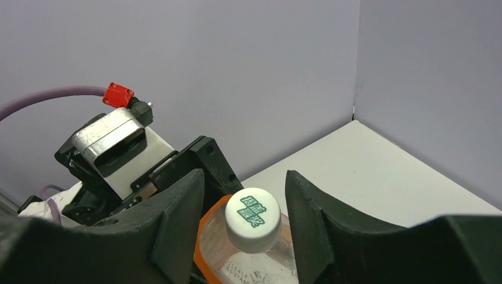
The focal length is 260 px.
Q1. How do I get the white cap located at (253,209) to the location of the bottle located at (244,249)? Answer in camera directions: left/right, up/down, forward/back. Measure in centimeters. Roughly is fine. Count right and up and forward as positive.
A1. 0, -2, 0

Q2. Would a 4 cm gap between the fingers be wide enough for the white cap located at (253,209)?
A2. yep

